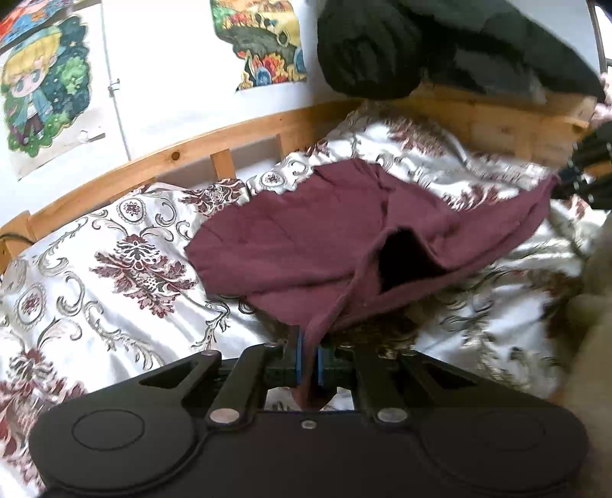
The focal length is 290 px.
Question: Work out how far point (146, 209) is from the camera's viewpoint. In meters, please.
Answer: 0.499 meters.

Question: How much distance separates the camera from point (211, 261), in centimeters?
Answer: 41.6 centimeters.

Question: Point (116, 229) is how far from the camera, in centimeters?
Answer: 42.3 centimeters.

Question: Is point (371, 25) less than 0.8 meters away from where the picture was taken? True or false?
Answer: True.

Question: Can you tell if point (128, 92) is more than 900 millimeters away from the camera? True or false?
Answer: False.

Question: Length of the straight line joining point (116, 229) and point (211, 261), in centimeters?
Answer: 20.5 centimeters.

